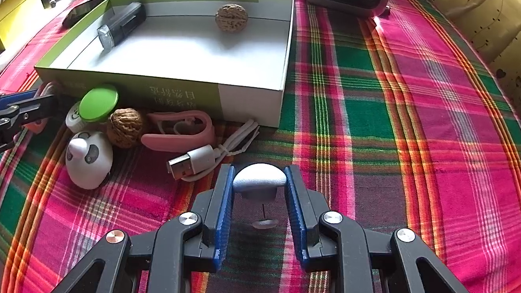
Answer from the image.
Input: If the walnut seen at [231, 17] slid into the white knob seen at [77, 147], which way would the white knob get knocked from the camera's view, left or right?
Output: left
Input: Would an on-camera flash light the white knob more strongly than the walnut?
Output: yes
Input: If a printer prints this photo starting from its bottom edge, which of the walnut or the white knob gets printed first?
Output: the white knob
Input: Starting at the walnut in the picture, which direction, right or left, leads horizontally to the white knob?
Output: left
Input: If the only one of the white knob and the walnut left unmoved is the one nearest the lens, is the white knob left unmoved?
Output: yes
